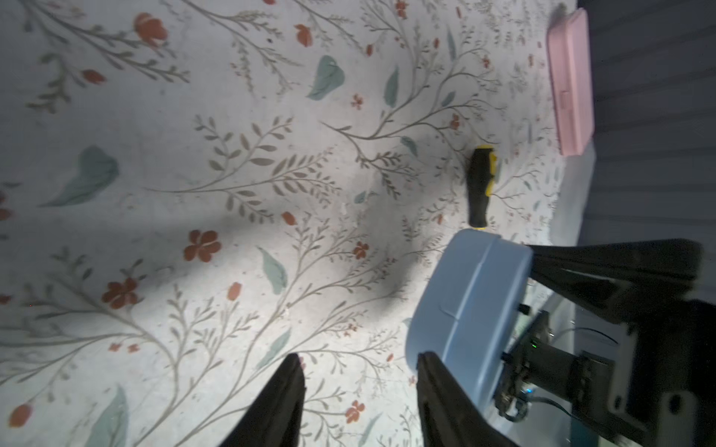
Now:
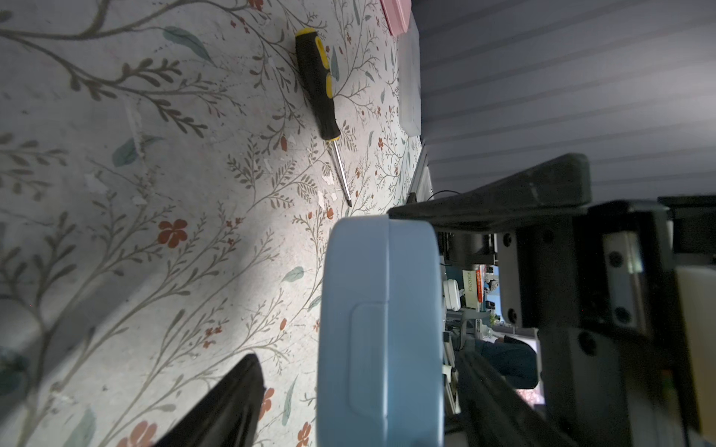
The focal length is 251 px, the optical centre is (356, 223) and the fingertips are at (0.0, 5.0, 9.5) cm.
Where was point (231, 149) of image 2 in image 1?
[407, 212]
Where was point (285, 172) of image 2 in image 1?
[433, 240]
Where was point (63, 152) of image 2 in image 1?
[340, 189]
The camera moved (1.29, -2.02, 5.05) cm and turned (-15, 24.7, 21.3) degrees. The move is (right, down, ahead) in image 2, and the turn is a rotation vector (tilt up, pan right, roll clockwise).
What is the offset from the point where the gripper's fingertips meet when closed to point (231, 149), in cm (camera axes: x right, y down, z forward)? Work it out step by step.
Same point in image 1: (407, 212)
Lens distortion: small
With the camera's turn undone = (407, 212) rotated by (15, -24.7, -21.3) degrees = (278, 146)
Shift in x = 278 - 231 = 47 px
Pixels from centre = 278 - 356 = -78 px
Depth = (focal length × move right - pixels from centre × move ahead) / shift = (251 × 1.29 - (-78) × 5.05) / 47 = (323.79 - (-393.9)) / 47 = 717.69 / 47 = 15.3 cm
Right of the camera ≈ -7.7 cm
Down from the camera ≈ -4.3 cm
Offset = (right, down, depth) - fingertips = (-7.7, -4.3, 15.3) - (0.0, 5.0, 9.5) = (-7.7, -9.3, 5.8) cm
Between the fingers? no
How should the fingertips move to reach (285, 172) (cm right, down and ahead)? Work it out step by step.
Same point in image 1: (433, 240)
Lens distortion: small
With the camera's turn undone = (433, 240) rotated by (15, -24.7, -21.3) degrees = (313, 166)
Shift in x = 313 - 285 = 28 px
Pixels from centre = 313 - 356 = -43 px
Depth = (focal length × move right - pixels from centre × move ahead) / shift = (251 × 1.29 - (-43) × 5.05) / 28 = (323.79 - (-217.15)) / 28 = 540.94 / 28 = 19.3 cm
Right of the camera ≈ -5.5 cm
Down from the camera ≈ -3.7 cm
Offset = (right, down, depth) - fingertips = (-5.5, -3.7, 19.3) - (0.0, 5.0, 9.5) = (-5.5, -8.7, 9.8) cm
Between the fingers? no
